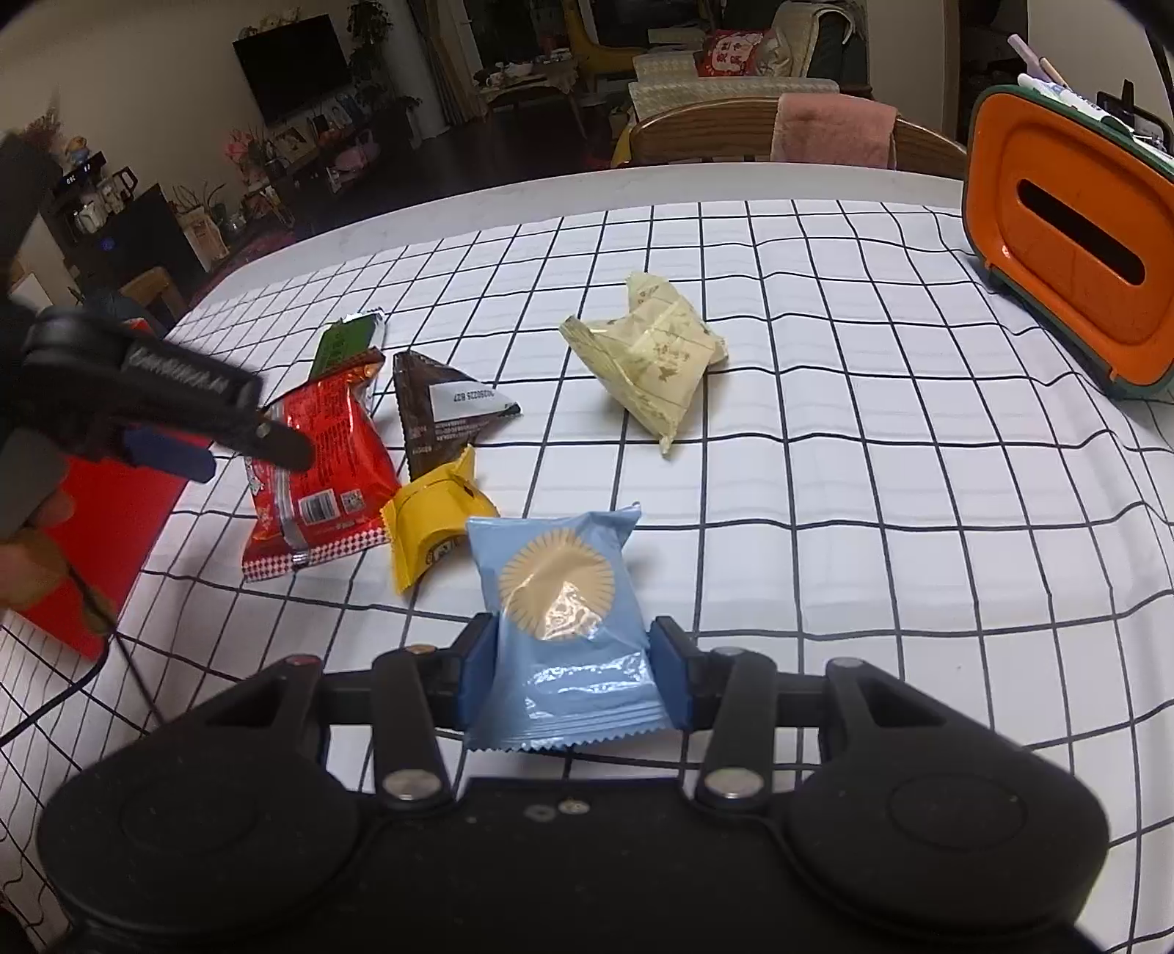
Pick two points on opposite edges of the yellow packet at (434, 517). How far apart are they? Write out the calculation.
True size ≈ 3.4 cm
Edges: (407, 484), (456, 545)
Size in pixels = sqrt((456 - 407)^2 + (545 - 484)^2) = 78 px
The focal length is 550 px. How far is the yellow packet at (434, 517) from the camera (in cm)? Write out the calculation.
Distance = focal length * true size / size in pixels = 550 * 3.4 / 78 = 24.0 cm
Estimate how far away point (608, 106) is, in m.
3.031
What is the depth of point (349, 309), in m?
0.410
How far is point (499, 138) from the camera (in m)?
3.119
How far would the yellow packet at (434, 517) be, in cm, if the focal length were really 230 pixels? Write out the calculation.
Distance = focal length * true size / size in pixels = 230 * 3.4 / 78 = 10.0 cm
